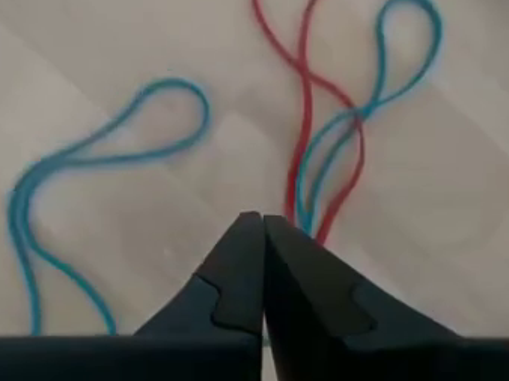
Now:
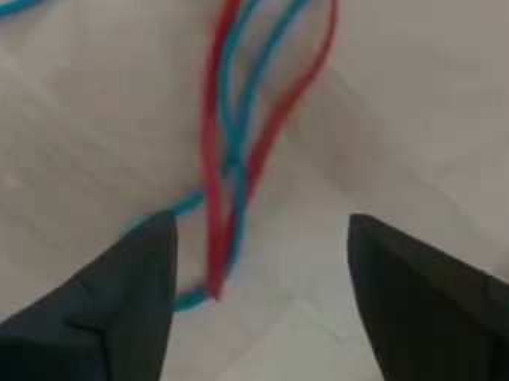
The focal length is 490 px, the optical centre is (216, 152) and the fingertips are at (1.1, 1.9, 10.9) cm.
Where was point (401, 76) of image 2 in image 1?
[411, 186]
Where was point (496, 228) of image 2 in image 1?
[490, 293]
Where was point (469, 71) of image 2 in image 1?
[456, 184]
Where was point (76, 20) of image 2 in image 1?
[212, 155]
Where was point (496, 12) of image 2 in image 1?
[469, 146]
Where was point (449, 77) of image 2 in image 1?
[443, 187]
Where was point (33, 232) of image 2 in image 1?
[177, 286]
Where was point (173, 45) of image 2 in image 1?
[268, 169]
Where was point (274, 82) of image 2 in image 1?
[329, 189]
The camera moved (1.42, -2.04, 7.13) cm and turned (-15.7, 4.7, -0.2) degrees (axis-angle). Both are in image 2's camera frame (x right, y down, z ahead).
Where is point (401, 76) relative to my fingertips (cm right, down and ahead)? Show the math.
Same point in image 1: (411, 186)
Lens distortion: small
With the camera's turn undone = (411, 186) rotated by (15.7, -4.7, 0.2) degrees = (369, 52)
Parallax in x = 369 - 401 = -32 px
Pixels from centre = 369 - 216 = 153 px
Depth = (focal length × move right - pixels from centre × move ahead) / parallax = (490 × 1.42 - 153 × 7.13) / (-32) = (695.8 - 1090.89) / (-32) = -395.09 / (-32) = 12.3 cm
Right of the camera = (x - centre x) × depth / focal length = (401 - 216) × 12.3 / 490 = 4.6 cm
Down from the camera = (y - centre y) × depth / focal length = (76 - 152) × 12.3 / 490 = -1.9 cm
Offset = (right, down, depth) - fingertips = (4.6, -1.9, 12.3) - (1.1, 1.9, 10.9) = (3.5, -3.8, 1.4) cm
If I closed now, would that point be between the fingertips? no
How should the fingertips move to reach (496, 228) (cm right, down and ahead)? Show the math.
Same point in image 1: (490, 293)
Lens distortion: small
With the camera's turn undone = (490, 293) rotated by (15.7, -4.7, 0.2) degrees = (430, 153)
Parallax in y = 153 - 228 = -75 px
Pixels from centre = 153 - 152 = 1 px
Depth = (focal length × move down - pixels from centre × move ahead) / parallax = (490 × (-2.04) - 1 × 7.13) / (-75) = (-999.6 - 7.13) / (-75) = -1006.73 / (-75) = 13.4 cm
Right of the camera = (x - centre x) × depth / focal length = (496 - 216) × 13.4 / 490 = 7.7 cm
Down from the camera = (y - centre y) × depth / focal length = (228 - 152) × 13.4 / 490 = 2.1 cm
Offset = (right, down, depth) - fingertips = (7.7, 2.1, 13.4) - (1.1, 1.9, 10.9) = (6.6, 0.2, 2.5) cm
If I closed now, would that point be between the fingertips? no
